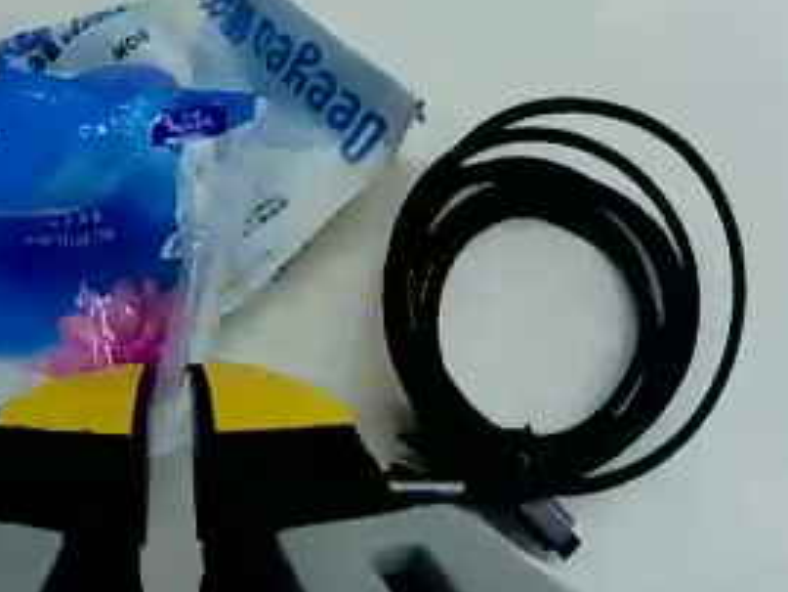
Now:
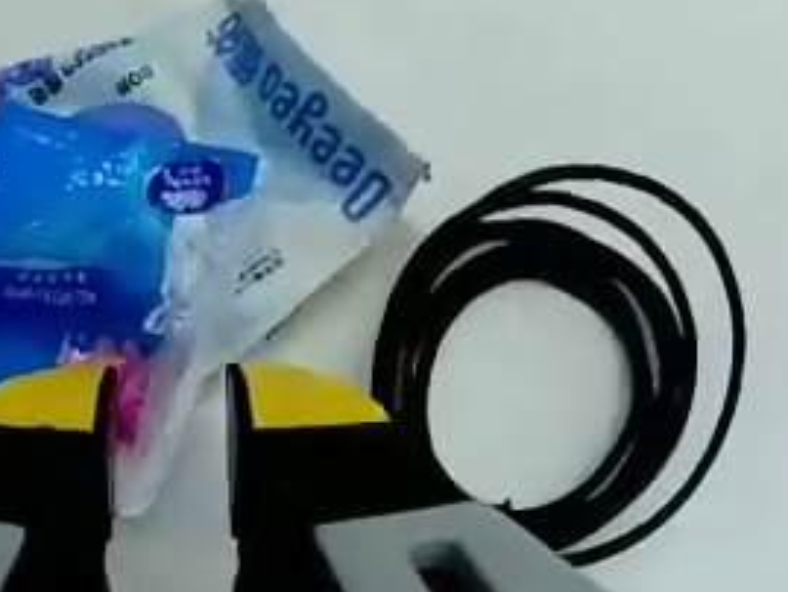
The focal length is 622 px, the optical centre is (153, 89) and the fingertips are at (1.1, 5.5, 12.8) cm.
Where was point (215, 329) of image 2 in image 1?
[229, 258]
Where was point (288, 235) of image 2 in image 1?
[290, 180]
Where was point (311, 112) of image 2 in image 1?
[306, 62]
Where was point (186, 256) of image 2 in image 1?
[196, 180]
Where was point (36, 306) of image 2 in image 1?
[55, 250]
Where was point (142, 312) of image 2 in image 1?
[159, 239]
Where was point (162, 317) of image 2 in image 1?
[179, 242]
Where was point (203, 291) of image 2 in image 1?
[216, 216]
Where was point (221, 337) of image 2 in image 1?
[234, 271]
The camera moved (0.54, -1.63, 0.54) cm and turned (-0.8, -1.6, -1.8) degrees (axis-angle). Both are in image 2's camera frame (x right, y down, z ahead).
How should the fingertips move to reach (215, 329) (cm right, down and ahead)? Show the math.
In image 1: (229, 258)
Lens distortion: too large to triangulate
Depth by eye ~ 15.1 cm
Right of the camera ~ 1.6 cm
Down from the camera ~ 6.2 cm
From the fingertips = (right, down, depth) - fingertips = (1.6, 6.2, 15.1) - (1.1, 5.5, 12.8) = (0.5, 0.7, 2.3) cm
Would the fingertips close on that exact spot? no
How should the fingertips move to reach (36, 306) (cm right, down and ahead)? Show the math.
In image 1: (55, 250)
Lens distortion: too large to triangulate
Depth by eye ~ 15.1 cm
Right of the camera ~ -3.0 cm
Down from the camera ~ 5.6 cm
From the fingertips = (right, down, depth) - fingertips = (-3.0, 5.6, 15.1) - (1.1, 5.5, 12.8) = (-4.1, 0.1, 2.3) cm
Would the fingertips close on that exact spot? no
